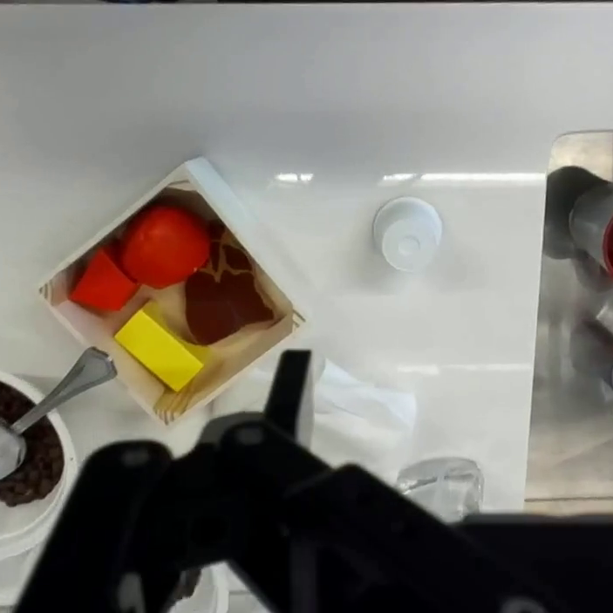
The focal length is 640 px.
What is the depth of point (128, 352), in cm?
46.4
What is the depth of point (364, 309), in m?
0.496
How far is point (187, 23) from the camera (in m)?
0.432
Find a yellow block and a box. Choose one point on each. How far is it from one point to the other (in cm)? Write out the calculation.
Yellow block: at (172, 358), depth ≈ 46.6 cm
Box: at (257, 341), depth ≈ 47.8 cm
Gap in the image plane ≈ 6.1 cm
Depth gap = 47.8 - 46.6 = 1.2 cm
Distance = √(gap in the image plane² + depth gap²) = √(6.1² + 1.2²) = 6.2 cm
